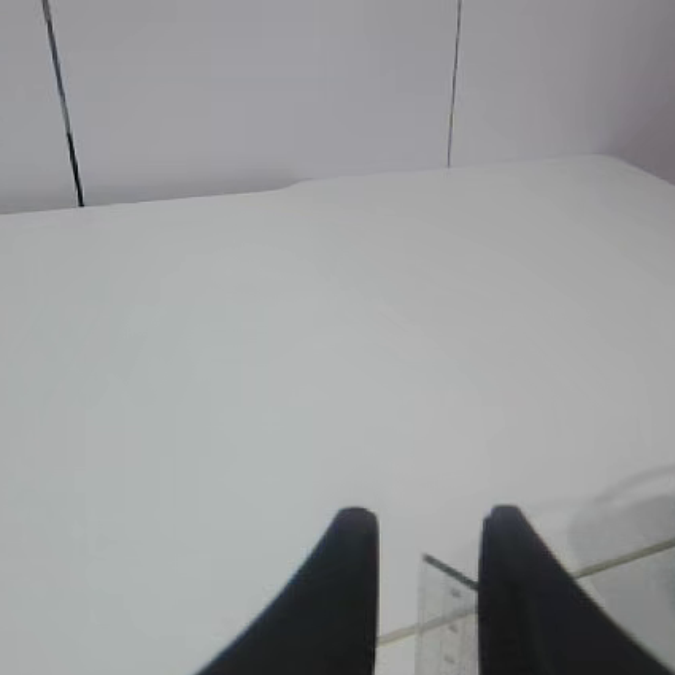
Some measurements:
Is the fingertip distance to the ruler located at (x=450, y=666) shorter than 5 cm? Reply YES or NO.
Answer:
NO
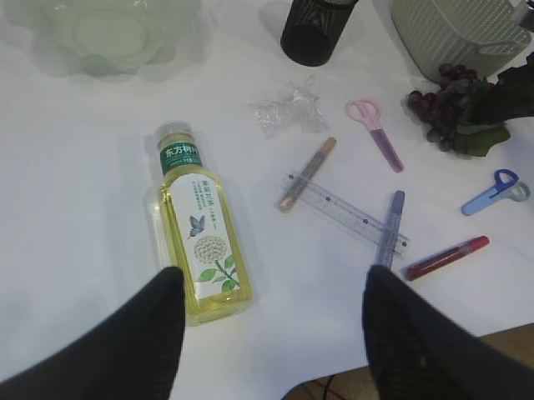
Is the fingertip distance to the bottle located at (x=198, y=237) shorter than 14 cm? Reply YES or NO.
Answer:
NO
